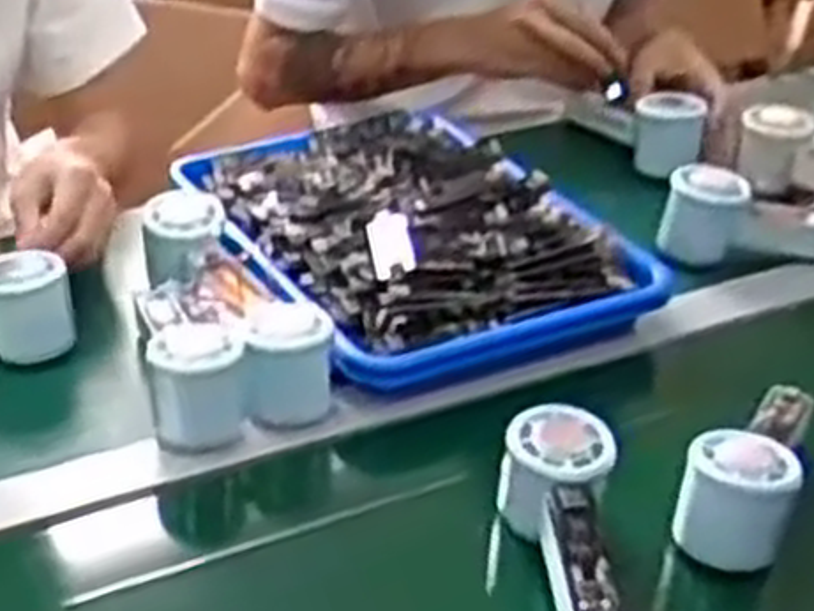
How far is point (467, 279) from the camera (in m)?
0.973
